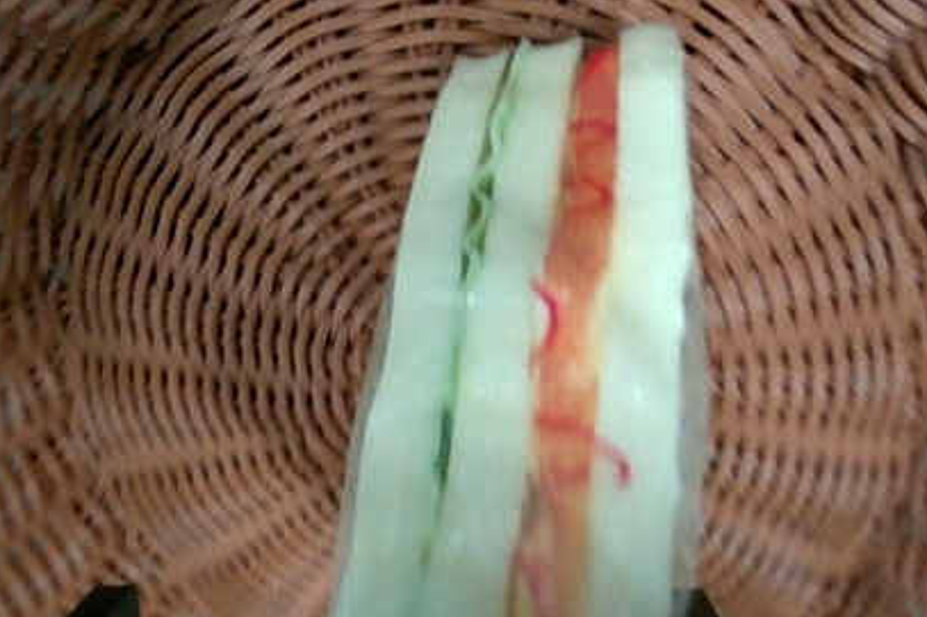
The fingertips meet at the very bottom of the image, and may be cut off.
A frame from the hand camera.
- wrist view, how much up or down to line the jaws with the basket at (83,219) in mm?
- up by 67 mm
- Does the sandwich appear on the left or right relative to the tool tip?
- right
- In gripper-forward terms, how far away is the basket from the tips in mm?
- 72 mm
